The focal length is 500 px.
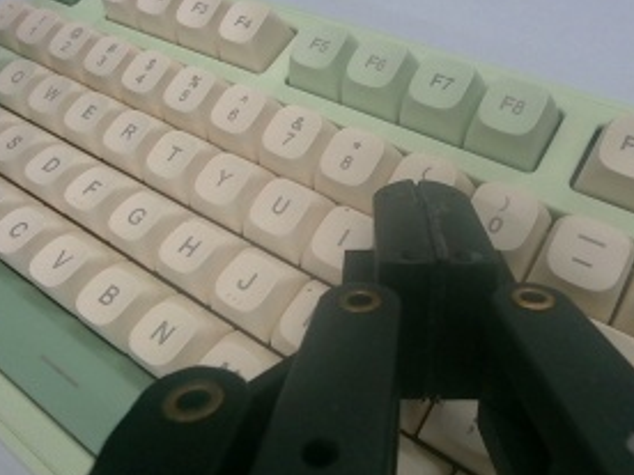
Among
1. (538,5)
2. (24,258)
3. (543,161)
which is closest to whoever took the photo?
(543,161)

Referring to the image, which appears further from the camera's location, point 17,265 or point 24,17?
point 24,17

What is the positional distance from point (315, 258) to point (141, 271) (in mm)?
45

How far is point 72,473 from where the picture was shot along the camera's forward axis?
0.367 ft

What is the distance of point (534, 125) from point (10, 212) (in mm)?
138

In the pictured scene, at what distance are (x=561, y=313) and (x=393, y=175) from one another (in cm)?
5.7

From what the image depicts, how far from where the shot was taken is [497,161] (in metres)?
0.12

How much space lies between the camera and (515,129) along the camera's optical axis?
109 mm

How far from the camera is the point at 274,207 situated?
0.12m

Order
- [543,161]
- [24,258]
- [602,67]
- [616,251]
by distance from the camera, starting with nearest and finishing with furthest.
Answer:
[616,251]
[543,161]
[24,258]
[602,67]

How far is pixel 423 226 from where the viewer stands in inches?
3.28

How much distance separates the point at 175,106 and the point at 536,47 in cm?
12.6

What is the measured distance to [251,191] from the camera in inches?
4.99

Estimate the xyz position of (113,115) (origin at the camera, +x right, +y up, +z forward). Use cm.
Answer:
(-5.9, 3.6, 15.4)

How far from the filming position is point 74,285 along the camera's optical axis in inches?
5.00

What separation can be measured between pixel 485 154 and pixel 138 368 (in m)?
0.10

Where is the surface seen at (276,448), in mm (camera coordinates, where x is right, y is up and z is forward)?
(-4, -20, 49)

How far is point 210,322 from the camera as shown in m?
0.12

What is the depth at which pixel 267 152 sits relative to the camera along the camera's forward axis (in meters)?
0.13

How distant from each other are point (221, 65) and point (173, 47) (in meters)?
0.02

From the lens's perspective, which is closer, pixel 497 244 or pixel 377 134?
pixel 497 244

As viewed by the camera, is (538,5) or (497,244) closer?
(497,244)

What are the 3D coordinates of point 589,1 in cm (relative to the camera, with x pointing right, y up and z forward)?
(10.4, 9.1, 17.6)
